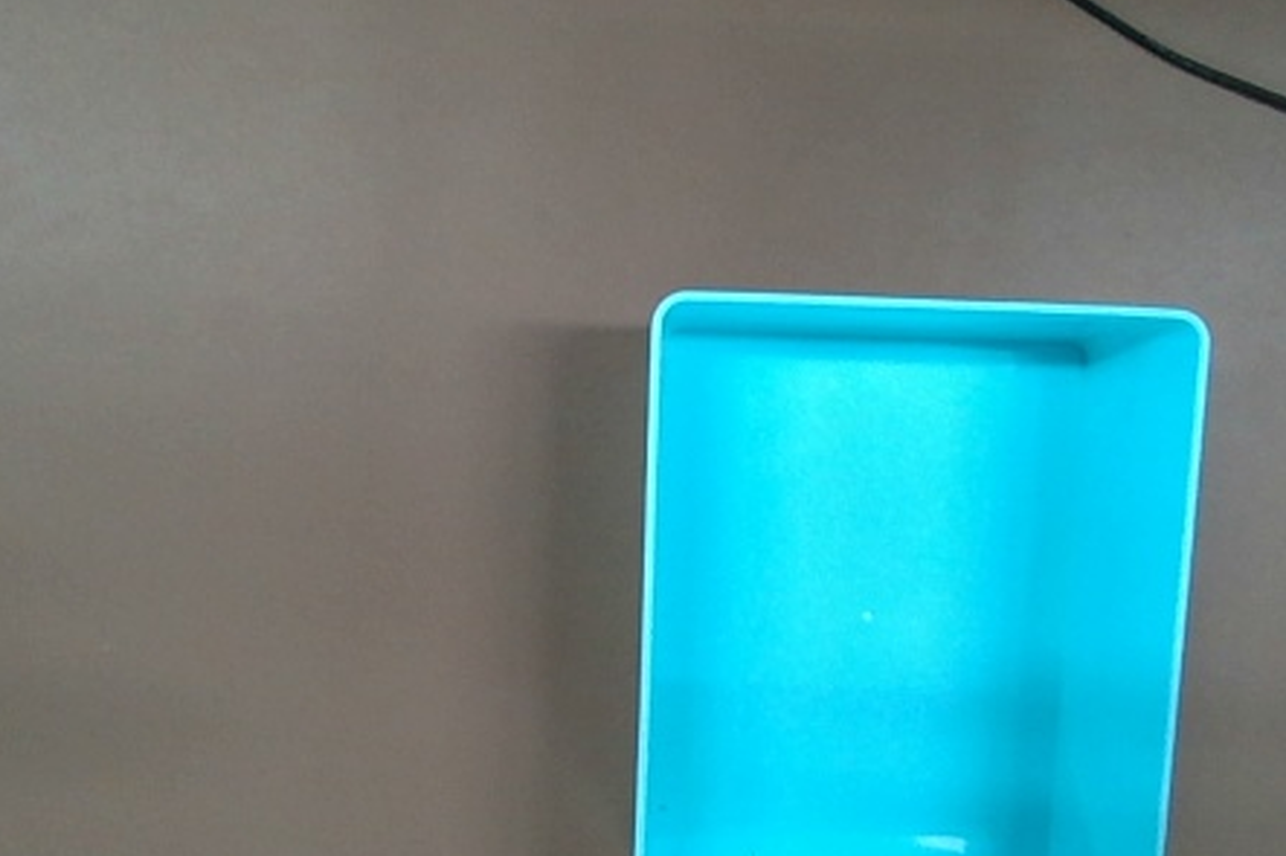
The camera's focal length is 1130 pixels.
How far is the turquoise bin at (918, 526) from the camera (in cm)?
53.7
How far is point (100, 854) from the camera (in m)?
0.597
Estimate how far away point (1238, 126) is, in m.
0.572
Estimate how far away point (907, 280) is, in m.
0.576
